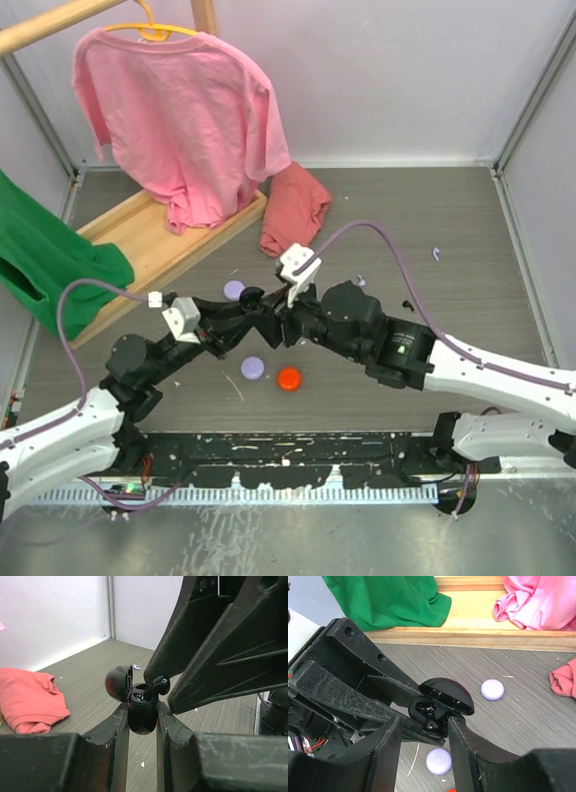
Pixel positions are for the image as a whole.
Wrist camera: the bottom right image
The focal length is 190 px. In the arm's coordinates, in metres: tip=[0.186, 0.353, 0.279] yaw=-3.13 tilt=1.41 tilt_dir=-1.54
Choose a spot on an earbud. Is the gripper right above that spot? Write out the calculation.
Earbud: pixel (431, 722)
Where the gripper would land: (424, 719)
Gap right in the picture ~ 0.006 m
Gap up in the picture ~ -0.003 m
Picture right, in the arm's axes = (cos(yaw), sin(yaw)) = (cos(-3.13), sin(-3.13)) = (-1.000, -0.012)
Picture up, in the arm's axes = (-sin(yaw), cos(yaw)) = (0.012, -1.000)
Move = gap right * picture right + gap up * picture up = 0.006 * (-1.000, -0.012) + (-0.003) * (0.012, -1.000) = (-0.006, 0.003) m
New position = tip + move = (0.186, 0.353) + (-0.006, 0.003) = (0.180, 0.356) m
Length of the move = sqrt((-0.006)**2 + 0.003**2) = 0.007 m
Lined up (within 0.02 m)? 0.007 < 0.02, so yes
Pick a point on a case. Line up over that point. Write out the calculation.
Case: pixel (442, 697)
Where the gripper would land: (424, 719)
Gap right in the picture ~ 0.015 m
Gap up in the picture ~ 0.013 m
Picture right, in the arm's axes = (cos(yaw), sin(yaw)) = (cos(-3.13), sin(-3.13)) = (-1.000, -0.012)
Picture up, in the arm's axes = (-sin(yaw), cos(yaw)) = (0.012, -1.000)
Move = gap right * picture right + gap up * picture up = 0.015 * (-1.000, -0.012) + 0.013 * (0.012, -1.000) = (-0.015, -0.013) m
New position = tip + move = (0.186, 0.353) + (-0.015, -0.013) = (0.171, 0.340) m
Length of the move = sqrt((-0.015)**2 + (-0.013)**2) = 0.01985 m
Lined up to begin with (within 0.02 m)? 0.01985 < 0.02, so yes
